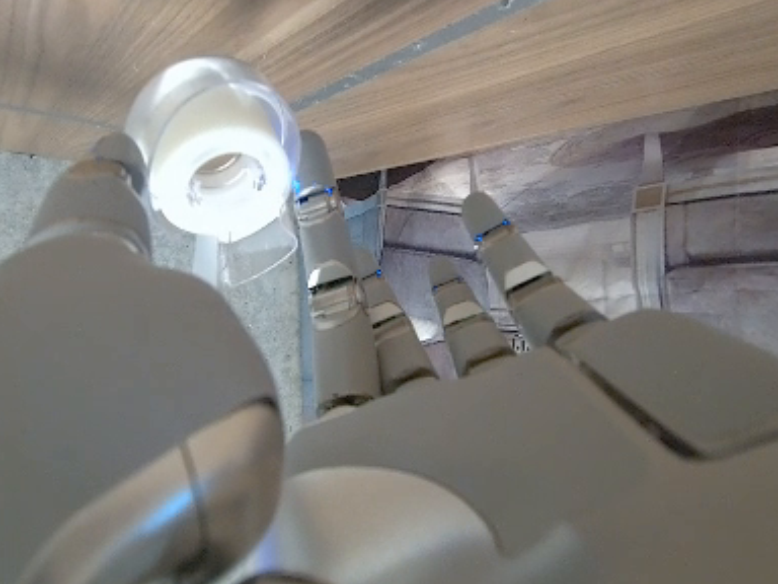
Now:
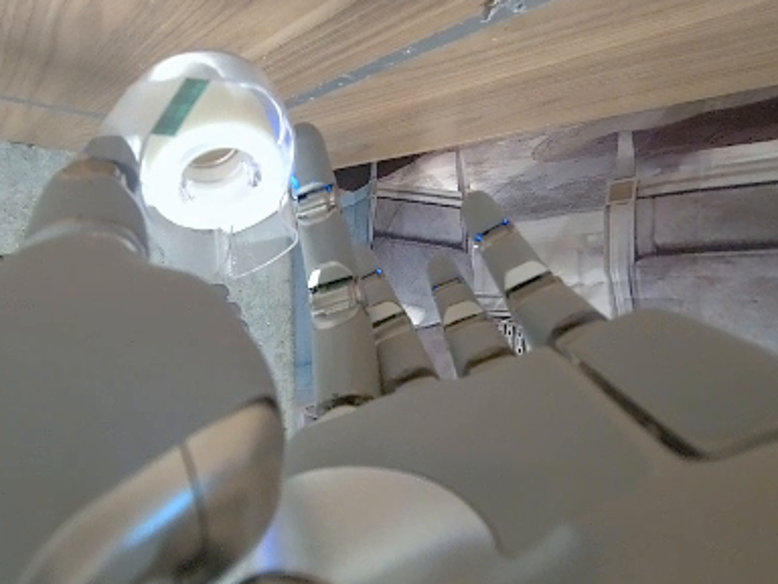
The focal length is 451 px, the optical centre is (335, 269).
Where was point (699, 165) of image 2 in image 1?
[737, 168]
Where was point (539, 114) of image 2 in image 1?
[559, 116]
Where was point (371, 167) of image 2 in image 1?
[380, 175]
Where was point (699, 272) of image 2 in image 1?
[739, 285]
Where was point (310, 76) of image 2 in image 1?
[313, 76]
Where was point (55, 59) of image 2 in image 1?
[44, 61]
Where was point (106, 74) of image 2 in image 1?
[99, 77]
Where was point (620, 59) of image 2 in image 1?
[652, 53]
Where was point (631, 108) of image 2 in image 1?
[659, 108]
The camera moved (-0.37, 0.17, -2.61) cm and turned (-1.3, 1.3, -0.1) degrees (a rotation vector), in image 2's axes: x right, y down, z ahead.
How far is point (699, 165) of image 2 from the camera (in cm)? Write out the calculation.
In image 1: (737, 168)
Lens distortion: small, but non-square pixels can throw off triangulation
Depth by eye ≈ 40.0 cm
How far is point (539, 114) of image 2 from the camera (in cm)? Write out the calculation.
In image 1: (559, 116)
Lens distortion: small, but non-square pixels can throw off triangulation
Depth by eye ≈ 45.0 cm
